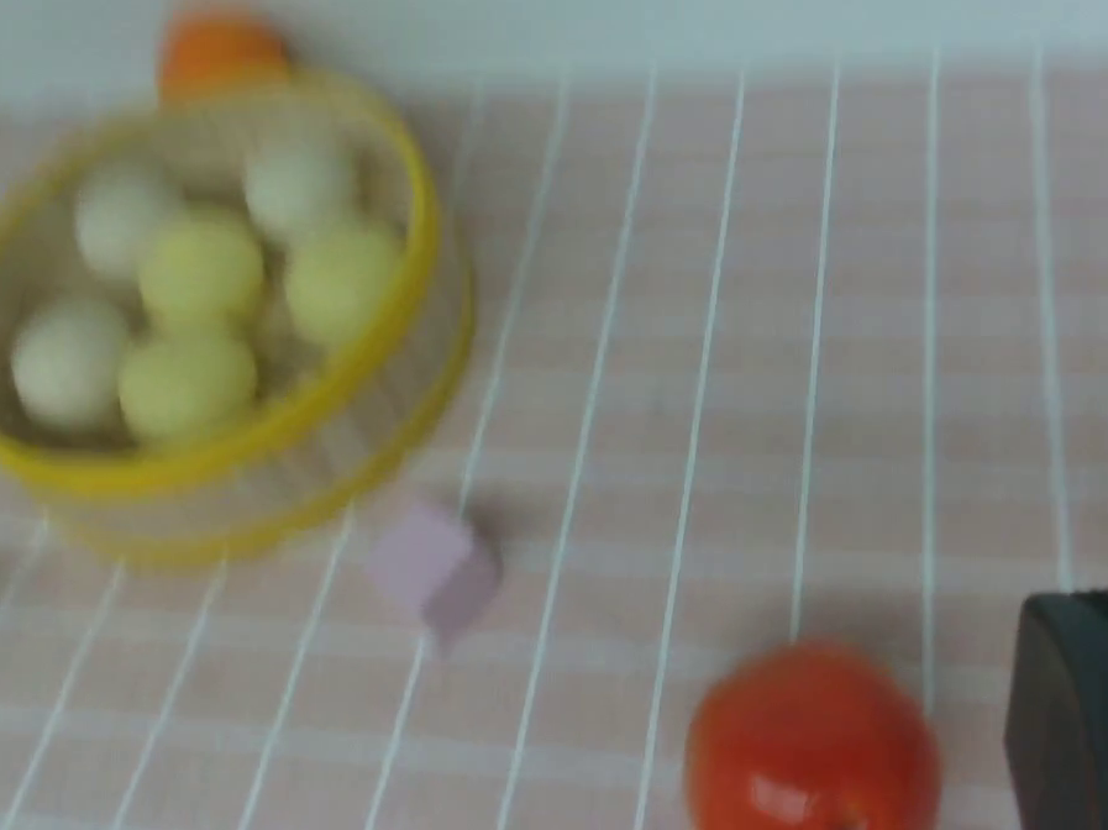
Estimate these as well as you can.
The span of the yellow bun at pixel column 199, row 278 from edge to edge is 0.052 m.
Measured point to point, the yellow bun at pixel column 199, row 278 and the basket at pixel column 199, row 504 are 0.110 m apart.
